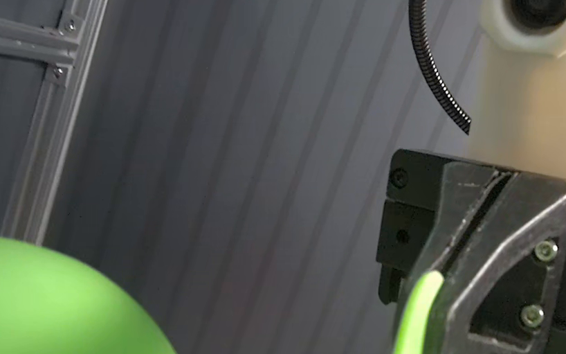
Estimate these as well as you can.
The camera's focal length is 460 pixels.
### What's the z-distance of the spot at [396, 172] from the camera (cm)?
Roughly 18.2 centimetres

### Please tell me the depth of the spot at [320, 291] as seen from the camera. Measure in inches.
Roughly 29.5 inches

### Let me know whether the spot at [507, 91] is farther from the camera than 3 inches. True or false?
True

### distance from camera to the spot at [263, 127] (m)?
Roughly 0.734 metres

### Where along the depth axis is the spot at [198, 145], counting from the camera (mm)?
Roughly 759 millimetres

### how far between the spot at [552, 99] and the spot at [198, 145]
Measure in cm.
Roughly 64.9 centimetres

